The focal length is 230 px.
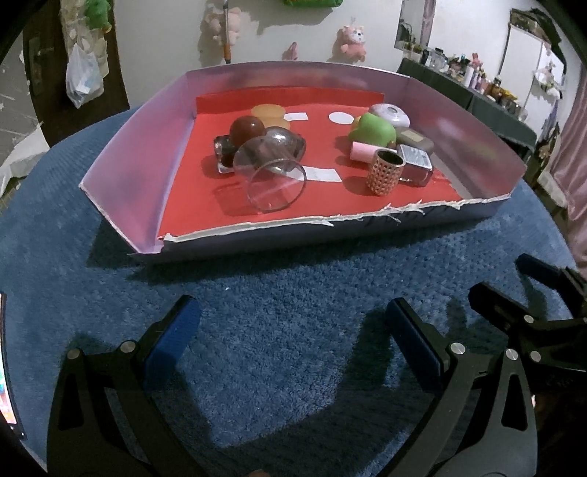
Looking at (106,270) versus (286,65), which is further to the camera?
(286,65)

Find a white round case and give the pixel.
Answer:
(389, 114)

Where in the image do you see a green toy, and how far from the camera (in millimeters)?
(372, 130), 183 millimeters

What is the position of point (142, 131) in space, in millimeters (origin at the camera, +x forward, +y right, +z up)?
(121, -105, 73)

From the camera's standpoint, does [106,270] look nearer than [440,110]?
Yes

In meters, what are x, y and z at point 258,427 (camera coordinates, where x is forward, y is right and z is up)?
(0.077, -0.015, -0.089)

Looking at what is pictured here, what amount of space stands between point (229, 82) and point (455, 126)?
28.6 cm

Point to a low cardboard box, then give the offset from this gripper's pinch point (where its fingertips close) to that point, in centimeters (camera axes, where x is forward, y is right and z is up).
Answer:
(136, 176), offset (-1.6, -9.8, 7.2)

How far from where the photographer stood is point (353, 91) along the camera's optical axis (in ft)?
0.85

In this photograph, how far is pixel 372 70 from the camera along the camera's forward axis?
9.27 inches

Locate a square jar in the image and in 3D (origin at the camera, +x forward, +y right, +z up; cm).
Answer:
(415, 163), at (16.4, 10.4, 6.1)

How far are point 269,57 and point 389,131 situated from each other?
4.350 feet

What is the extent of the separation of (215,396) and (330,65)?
342 mm

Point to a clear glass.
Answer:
(275, 184)

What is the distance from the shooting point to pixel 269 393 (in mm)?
88

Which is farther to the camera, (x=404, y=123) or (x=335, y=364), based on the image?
(x=404, y=123)

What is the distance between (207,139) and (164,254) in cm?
15.4

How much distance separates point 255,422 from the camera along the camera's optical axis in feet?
0.26

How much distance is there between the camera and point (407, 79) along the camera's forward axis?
0.798 feet

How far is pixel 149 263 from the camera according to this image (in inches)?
4.79

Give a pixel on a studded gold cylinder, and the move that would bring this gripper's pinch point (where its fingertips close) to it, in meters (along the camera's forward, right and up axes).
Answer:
(385, 173), offset (0.019, 0.068, 0.080)

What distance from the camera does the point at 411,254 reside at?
0.14 meters

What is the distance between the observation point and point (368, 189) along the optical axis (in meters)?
0.17
